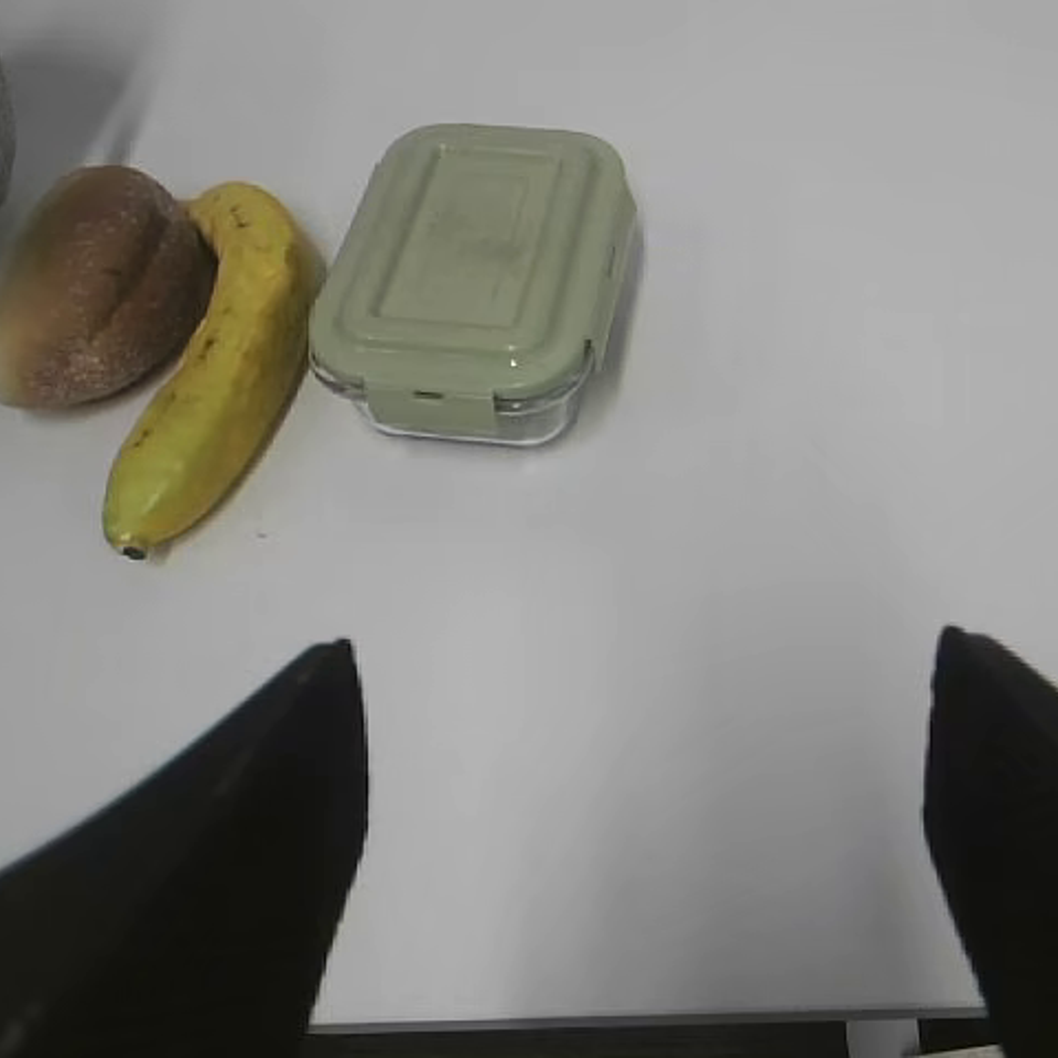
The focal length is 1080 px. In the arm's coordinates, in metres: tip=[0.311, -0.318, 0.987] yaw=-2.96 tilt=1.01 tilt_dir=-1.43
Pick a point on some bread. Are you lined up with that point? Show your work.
Bread: at (100, 298)
Going straight down, the gripper lands at: (588, 1015)
Offset right in the image ≈ -0.188 m
Offset up in the image ≈ 0.246 m
Image right, in the arm's axes = (cos(yaw), sin(yaw)) = (cos(-2.96), sin(-2.96)) = (-0.984, -0.181)
Image up, in the arm's axes = (-sin(yaw), cos(yaw)) = (0.181, -0.984)
Move = offset right × image right + offset up × image up = -0.188 × (-0.984, -0.181) + 0.246 × (0.181, -0.984) = (0.230, -0.208) m
New position = tip + move = (0.311, -0.318) + (0.230, -0.208) = (0.541, -0.526) m
Length of the move = √(0.230² + (-0.208)²) = 0.310 m
Lined up (within 0.02 m)? 0.310 ≥ 0.02, so no
